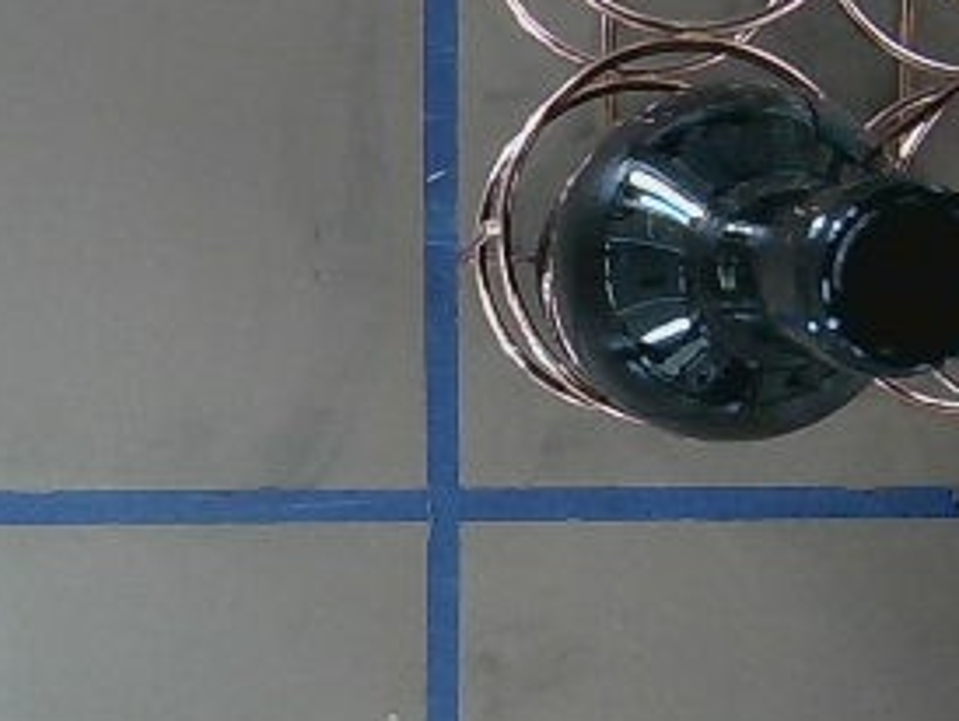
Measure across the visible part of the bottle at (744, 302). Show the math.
True size ≈ 6.8 cm
Edge pixels: (662, 424), (860, 131)
Size in pixels = sqrt((860 - 662)^2 + (424 - 131)^2) = 354 px
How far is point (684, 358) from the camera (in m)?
0.305
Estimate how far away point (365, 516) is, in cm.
47.9
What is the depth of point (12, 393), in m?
0.475
